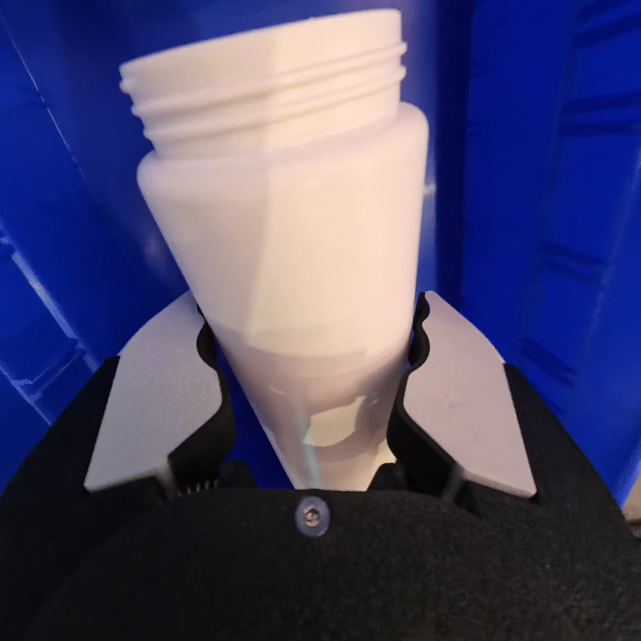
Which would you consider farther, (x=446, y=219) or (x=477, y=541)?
(x=446, y=219)

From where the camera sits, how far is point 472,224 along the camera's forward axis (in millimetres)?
155

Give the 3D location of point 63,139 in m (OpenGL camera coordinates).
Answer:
(-0.114, 0.081, -0.128)

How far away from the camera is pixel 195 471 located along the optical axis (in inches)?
2.70

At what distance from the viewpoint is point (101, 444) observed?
0.06 m

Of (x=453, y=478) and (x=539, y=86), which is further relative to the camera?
(x=539, y=86)

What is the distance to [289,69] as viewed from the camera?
4.9cm

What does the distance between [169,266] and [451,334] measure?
0.14m

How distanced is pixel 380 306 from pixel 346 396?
3.5 centimetres

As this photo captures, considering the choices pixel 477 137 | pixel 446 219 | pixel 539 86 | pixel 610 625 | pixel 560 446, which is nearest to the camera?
pixel 610 625

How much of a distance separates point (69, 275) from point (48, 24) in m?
0.10

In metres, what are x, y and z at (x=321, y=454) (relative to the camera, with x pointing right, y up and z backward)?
(0.000, -0.052, -0.120)

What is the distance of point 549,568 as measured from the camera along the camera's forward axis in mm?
50

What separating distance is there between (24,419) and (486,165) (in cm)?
20.8

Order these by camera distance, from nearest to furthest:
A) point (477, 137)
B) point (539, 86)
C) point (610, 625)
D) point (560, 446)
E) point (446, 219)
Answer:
point (610, 625)
point (560, 446)
point (539, 86)
point (477, 137)
point (446, 219)

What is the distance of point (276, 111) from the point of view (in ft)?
0.17

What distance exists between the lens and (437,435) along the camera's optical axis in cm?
6.9

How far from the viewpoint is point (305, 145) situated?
5.7cm

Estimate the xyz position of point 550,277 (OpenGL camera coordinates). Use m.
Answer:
(0.091, 0.017, -0.119)

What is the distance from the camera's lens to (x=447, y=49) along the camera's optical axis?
0.12 m

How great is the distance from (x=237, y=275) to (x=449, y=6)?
14.5 centimetres

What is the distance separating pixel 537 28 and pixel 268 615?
0.543ft
